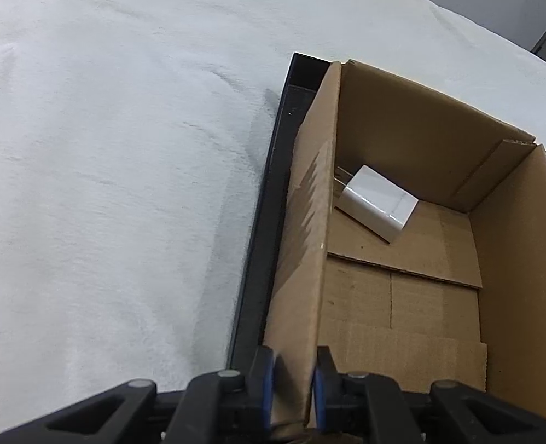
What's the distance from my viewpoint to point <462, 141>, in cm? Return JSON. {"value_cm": 25.1}
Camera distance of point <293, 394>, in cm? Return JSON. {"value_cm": 13.2}
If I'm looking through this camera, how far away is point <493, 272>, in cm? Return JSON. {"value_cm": 25.9}
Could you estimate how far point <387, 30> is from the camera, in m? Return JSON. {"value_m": 0.475}
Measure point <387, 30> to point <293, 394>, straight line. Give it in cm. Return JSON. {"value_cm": 48.3}
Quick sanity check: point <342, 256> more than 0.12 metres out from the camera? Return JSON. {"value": true}
